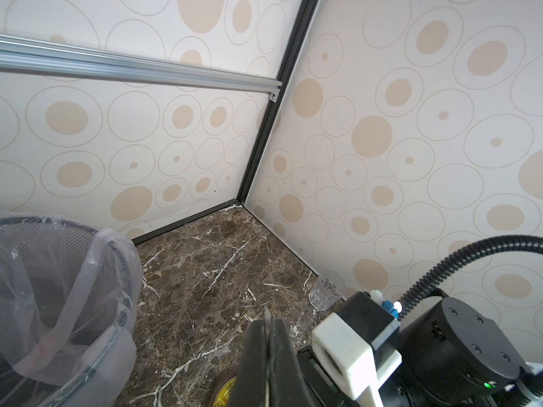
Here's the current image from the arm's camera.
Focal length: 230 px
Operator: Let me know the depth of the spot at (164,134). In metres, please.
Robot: I'd estimate 0.540 m.
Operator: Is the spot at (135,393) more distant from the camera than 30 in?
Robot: No
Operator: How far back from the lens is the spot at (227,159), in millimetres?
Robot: Maybe 780 mm.
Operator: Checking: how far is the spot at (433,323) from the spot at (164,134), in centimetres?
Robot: Straight line: 58.0 cm.
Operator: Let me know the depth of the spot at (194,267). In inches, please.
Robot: 24.9 in from the camera.
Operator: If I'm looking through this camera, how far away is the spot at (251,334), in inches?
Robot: About 3.3 in.
